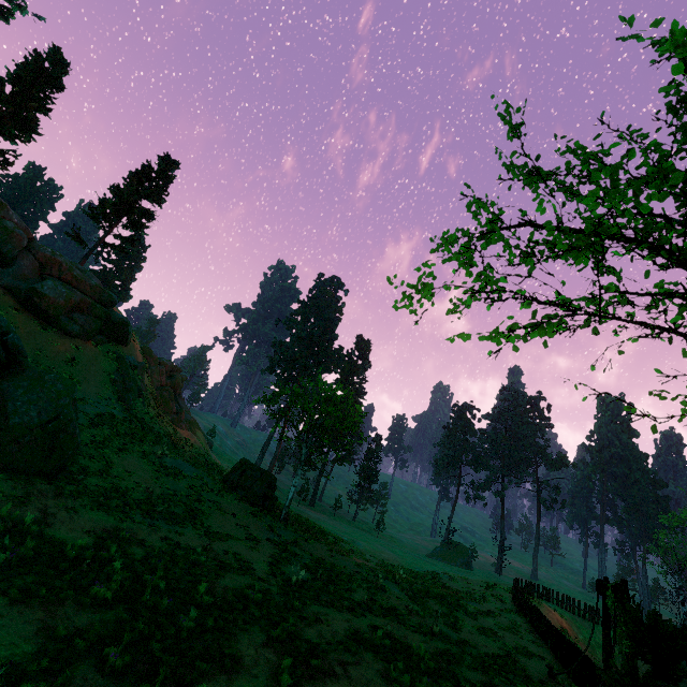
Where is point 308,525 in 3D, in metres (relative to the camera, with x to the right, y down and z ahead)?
(-3.19, 16.65, 31.44)

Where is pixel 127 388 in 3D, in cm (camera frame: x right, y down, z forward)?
(-1614, 332, 2562)

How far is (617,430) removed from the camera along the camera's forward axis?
7700 centimetres

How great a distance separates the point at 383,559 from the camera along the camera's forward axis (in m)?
34.1

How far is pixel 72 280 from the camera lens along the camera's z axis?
78.1ft

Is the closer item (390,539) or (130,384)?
(130,384)

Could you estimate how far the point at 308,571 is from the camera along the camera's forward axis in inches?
596

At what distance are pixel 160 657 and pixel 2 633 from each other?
2585mm

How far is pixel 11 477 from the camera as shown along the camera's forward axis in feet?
38.8

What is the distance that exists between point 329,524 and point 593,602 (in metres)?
56.0

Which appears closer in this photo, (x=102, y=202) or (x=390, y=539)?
(x=102, y=202)

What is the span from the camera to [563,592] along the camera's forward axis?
204ft

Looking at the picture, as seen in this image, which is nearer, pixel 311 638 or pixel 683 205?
pixel 683 205

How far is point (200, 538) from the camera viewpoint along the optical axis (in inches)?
553

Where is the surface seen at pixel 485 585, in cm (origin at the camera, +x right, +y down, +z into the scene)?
(1251, 2129, 3022)

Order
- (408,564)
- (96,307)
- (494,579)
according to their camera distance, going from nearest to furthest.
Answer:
(96,307) < (408,564) < (494,579)

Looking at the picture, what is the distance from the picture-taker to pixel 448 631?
1400 centimetres

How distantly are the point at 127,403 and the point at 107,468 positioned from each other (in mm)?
9954

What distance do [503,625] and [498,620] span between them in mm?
951

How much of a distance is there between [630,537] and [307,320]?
3143 inches

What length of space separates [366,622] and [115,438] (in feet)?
49.3

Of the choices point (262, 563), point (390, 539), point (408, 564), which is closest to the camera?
point (262, 563)

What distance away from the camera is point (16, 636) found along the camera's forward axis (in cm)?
573
